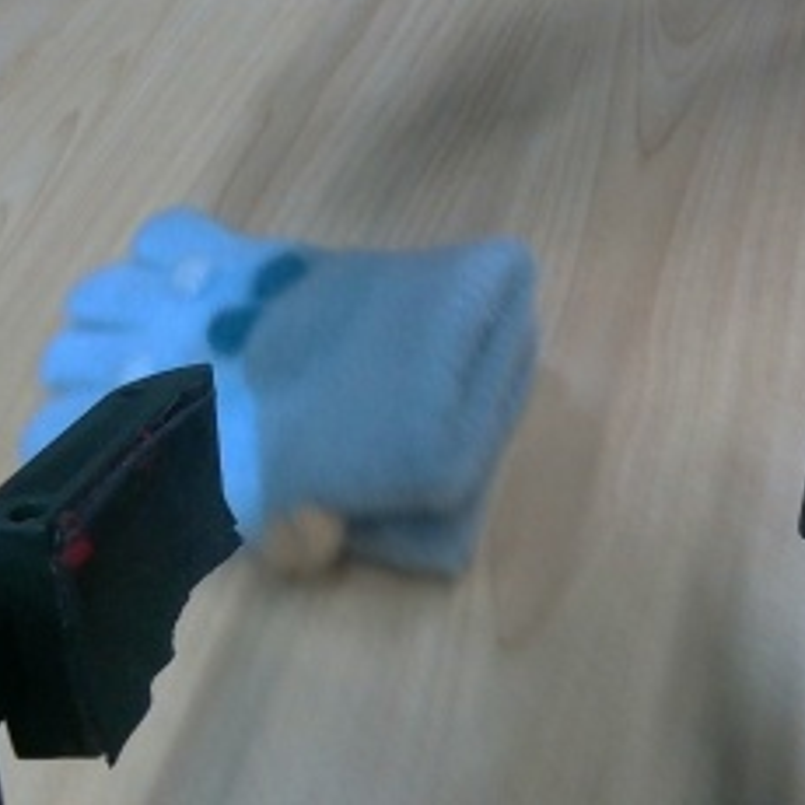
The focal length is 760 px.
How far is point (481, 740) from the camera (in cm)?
13.1
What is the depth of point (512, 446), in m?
0.160
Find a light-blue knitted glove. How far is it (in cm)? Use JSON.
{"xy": [365, 344], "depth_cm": 14.8}
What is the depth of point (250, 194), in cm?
23.4
